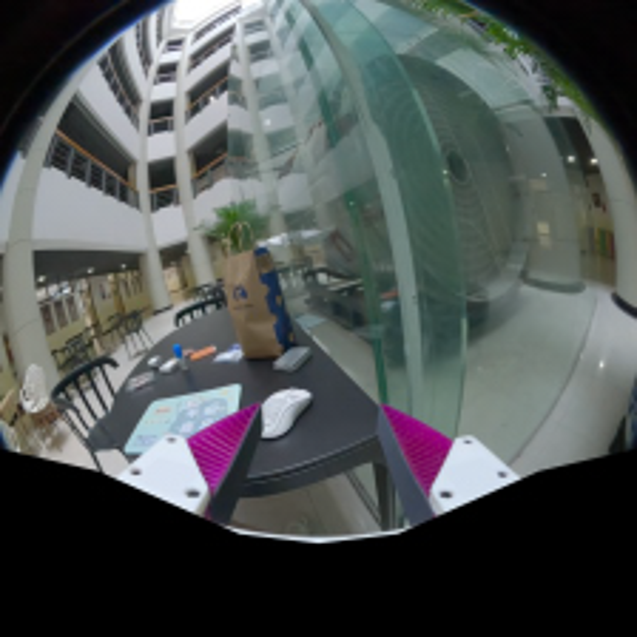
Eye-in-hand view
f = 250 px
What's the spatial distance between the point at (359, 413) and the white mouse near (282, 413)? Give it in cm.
About 12.5 centimeters.
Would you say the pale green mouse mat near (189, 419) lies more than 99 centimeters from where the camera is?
No.
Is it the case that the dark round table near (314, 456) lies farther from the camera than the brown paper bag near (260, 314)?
No.
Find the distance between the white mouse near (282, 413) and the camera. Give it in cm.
About 38.3 centimeters.
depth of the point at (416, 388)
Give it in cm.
About 33.5 centimeters.
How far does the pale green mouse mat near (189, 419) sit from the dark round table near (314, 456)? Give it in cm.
About 29.1 centimeters.
